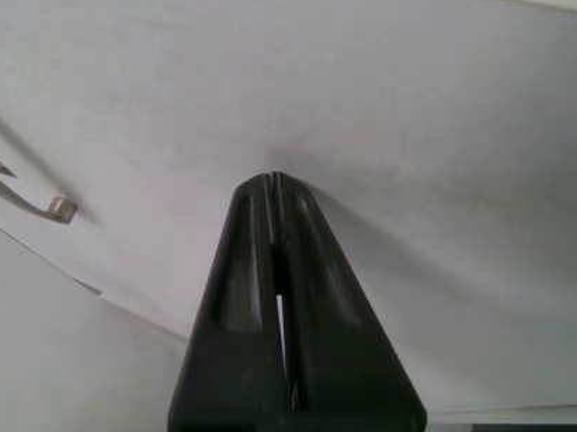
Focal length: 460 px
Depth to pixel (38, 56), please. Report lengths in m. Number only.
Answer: 0.149
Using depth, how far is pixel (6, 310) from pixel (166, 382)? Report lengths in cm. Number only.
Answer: 39.0
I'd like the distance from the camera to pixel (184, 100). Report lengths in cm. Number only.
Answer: 13.6
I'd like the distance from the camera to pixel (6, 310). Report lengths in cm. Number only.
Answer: 93.1
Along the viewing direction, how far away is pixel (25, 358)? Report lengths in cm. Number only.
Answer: 89.6
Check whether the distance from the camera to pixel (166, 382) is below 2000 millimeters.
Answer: yes
